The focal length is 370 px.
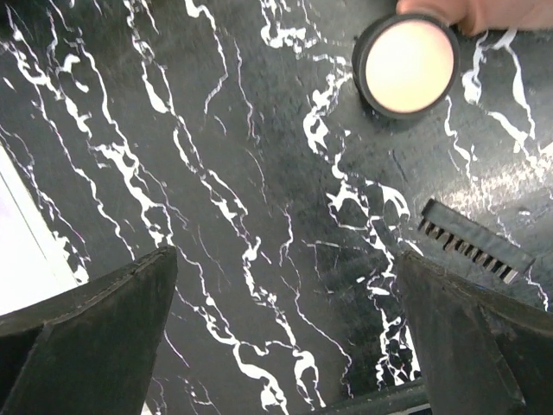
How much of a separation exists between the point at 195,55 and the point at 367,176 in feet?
0.503

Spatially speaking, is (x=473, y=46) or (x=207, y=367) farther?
(x=207, y=367)

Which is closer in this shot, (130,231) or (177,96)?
(177,96)

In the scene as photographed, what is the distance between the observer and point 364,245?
0.895ft

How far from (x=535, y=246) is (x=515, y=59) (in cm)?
12.4

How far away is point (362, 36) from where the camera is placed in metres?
0.240

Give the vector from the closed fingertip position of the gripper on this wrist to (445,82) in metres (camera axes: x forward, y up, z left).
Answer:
(0.049, 0.087, -0.088)

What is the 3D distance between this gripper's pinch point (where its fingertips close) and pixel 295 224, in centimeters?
13.4

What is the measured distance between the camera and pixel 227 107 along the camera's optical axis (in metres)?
0.278

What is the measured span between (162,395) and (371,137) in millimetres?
290

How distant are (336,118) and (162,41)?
0.142m

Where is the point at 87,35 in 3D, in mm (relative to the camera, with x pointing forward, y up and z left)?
(293, 133, 145)

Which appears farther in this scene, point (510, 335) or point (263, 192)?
point (263, 192)

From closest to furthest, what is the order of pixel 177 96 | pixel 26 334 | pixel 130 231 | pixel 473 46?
pixel 26 334 < pixel 473 46 < pixel 177 96 < pixel 130 231

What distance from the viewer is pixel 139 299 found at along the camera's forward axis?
0.376ft

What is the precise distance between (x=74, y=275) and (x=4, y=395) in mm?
308

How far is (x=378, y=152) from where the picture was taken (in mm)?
258

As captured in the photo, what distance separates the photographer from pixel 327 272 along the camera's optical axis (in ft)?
0.929

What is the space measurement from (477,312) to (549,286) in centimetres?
21.9

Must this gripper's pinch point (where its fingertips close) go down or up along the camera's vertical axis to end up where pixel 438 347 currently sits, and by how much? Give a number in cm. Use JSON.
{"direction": "down", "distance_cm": 2.2}

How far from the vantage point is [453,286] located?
0.099 meters

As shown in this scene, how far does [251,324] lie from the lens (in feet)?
1.005

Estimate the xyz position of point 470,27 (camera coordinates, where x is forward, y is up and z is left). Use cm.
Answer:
(20.0, 9.9, -10.7)

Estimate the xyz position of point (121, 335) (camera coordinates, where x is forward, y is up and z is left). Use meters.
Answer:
(0.104, -0.035, 0.043)

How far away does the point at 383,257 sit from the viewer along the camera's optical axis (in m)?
0.271

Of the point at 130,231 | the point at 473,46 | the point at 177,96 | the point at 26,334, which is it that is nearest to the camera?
the point at 26,334

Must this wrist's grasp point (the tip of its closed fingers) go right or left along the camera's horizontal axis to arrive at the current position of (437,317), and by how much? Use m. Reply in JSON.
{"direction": "right", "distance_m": 0.043}
